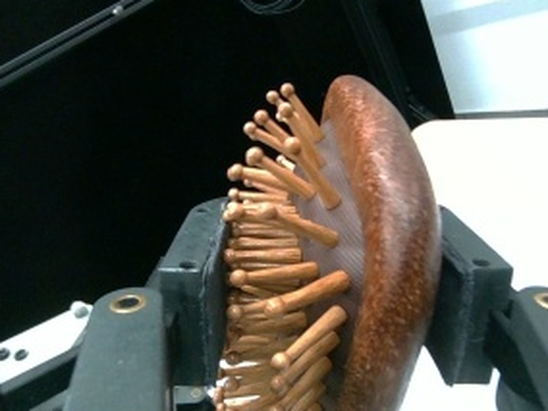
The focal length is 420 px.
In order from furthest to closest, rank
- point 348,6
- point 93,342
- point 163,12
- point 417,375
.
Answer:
point 348,6 → point 163,12 → point 417,375 → point 93,342

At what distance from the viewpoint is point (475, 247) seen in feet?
0.263

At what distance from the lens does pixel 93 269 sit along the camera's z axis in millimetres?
1198

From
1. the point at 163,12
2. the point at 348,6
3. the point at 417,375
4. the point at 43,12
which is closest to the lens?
the point at 417,375

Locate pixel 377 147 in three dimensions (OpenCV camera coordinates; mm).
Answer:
(19, -11, 77)

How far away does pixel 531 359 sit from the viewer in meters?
0.062

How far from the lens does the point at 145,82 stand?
3.885ft

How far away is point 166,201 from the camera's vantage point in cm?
127.3

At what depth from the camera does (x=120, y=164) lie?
118.5cm

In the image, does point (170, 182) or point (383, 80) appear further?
point (383, 80)

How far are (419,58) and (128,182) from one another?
101.0 cm

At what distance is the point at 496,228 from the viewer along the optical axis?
35.9 centimetres

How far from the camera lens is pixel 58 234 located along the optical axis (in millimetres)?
1139

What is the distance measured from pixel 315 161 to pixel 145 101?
3.923ft

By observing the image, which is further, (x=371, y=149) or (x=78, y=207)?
(x=78, y=207)

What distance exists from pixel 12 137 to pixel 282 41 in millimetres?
856

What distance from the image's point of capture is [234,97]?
134.5cm

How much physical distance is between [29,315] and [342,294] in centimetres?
129.6

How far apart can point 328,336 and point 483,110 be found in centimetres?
179.1

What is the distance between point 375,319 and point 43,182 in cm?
120.1

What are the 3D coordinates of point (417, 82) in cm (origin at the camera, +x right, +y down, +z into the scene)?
(50.1, -43.0, 144.6)

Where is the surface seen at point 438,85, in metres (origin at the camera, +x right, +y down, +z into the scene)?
(0.559, -0.405, 1.404)

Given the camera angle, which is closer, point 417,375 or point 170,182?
point 417,375
